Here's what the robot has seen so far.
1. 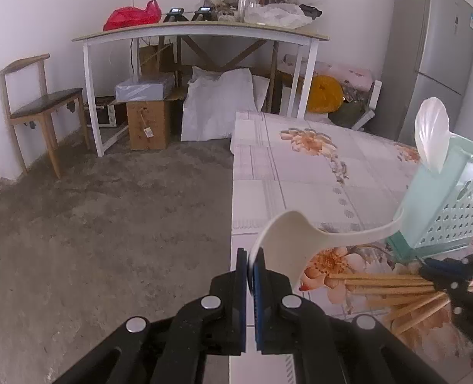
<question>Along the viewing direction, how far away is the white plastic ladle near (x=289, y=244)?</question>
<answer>Approximately 0.5 feet.</answer>
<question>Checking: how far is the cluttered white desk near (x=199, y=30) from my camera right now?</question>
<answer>Approximately 2.5 feet.</answer>
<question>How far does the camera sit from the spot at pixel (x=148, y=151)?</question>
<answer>Approximately 4.2 feet.</answer>
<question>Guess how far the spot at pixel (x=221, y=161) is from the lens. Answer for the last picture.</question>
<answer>Approximately 4.0 feet.</answer>
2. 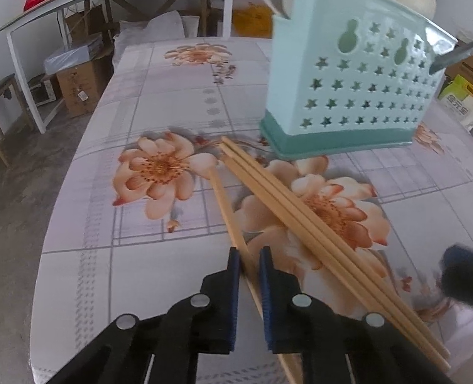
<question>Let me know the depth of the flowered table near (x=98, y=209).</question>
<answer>Approximately 0.5 feet.</answer>
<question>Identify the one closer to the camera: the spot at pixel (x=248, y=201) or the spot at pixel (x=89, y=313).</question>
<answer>The spot at pixel (x=89, y=313).</answer>
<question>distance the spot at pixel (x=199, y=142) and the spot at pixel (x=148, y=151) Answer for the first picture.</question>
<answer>Approximately 1.0 feet.</answer>
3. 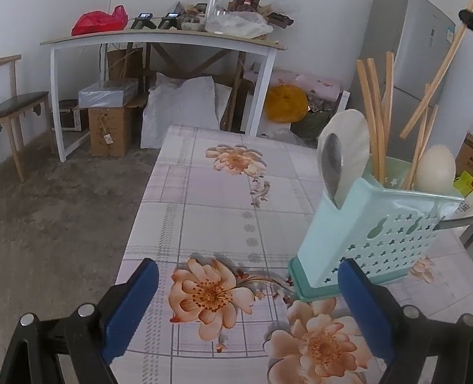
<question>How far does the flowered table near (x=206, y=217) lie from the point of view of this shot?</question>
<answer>Approximately 1.0 feet.</answer>
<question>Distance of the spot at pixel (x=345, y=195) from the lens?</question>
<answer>Approximately 0.5 feet.</answer>
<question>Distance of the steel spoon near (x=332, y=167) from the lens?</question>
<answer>Approximately 0.5 feet.</answer>
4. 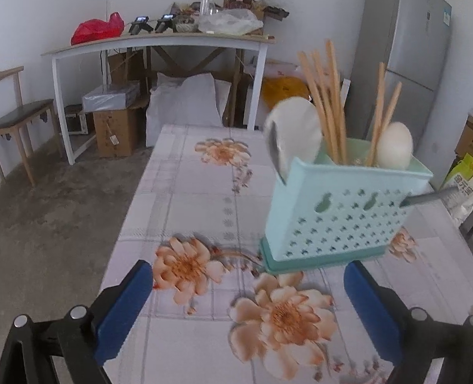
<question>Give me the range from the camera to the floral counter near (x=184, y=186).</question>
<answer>Approximately 1.2 feet.</answer>
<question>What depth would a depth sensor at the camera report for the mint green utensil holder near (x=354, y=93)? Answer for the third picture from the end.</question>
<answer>Approximately 0.5 feet.</answer>
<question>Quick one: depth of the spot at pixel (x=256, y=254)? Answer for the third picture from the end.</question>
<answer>Approximately 0.4 feet.</answer>
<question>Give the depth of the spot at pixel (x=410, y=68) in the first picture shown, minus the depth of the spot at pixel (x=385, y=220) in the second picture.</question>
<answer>3.6 feet.</answer>
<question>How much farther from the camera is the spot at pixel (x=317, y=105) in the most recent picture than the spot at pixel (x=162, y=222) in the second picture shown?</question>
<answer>0.2 feet.</answer>
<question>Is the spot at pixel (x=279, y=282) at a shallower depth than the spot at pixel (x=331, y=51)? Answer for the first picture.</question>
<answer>Yes.</answer>
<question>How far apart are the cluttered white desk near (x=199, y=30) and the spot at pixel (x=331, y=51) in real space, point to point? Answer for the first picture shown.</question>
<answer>Approximately 4.6 feet.</answer>
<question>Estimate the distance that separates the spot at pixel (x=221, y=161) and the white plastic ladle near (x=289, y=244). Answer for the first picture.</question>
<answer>Approximately 3.7 feet.</answer>
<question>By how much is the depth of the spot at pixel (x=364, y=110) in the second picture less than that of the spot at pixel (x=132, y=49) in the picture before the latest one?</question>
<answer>3.9 feet.</answer>
